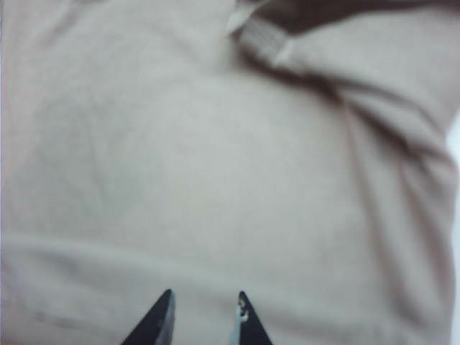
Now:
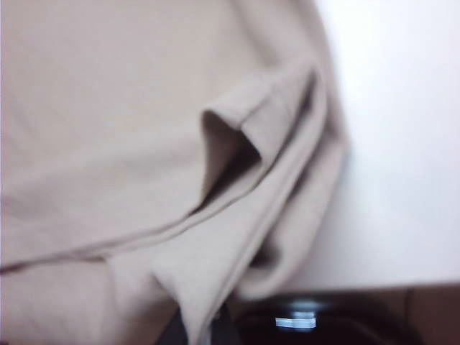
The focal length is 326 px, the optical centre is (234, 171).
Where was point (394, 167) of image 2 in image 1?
out of view
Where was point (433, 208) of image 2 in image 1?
out of view
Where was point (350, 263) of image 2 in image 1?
out of view
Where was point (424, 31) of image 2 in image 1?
out of view
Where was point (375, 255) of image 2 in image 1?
out of view
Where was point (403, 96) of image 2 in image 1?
out of view
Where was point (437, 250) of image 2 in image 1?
out of view
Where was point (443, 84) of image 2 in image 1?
out of view
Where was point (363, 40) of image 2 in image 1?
out of view
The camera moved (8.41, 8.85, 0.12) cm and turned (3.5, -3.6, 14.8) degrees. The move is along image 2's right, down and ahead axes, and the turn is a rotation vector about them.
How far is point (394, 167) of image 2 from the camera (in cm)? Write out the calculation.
Same point in image 1: out of view, so can't triangulate
Depth by eye ~ 12.9 cm
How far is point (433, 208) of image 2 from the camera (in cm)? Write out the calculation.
Same point in image 1: out of view, so can't triangulate
Depth by eye ~ 12.2 cm
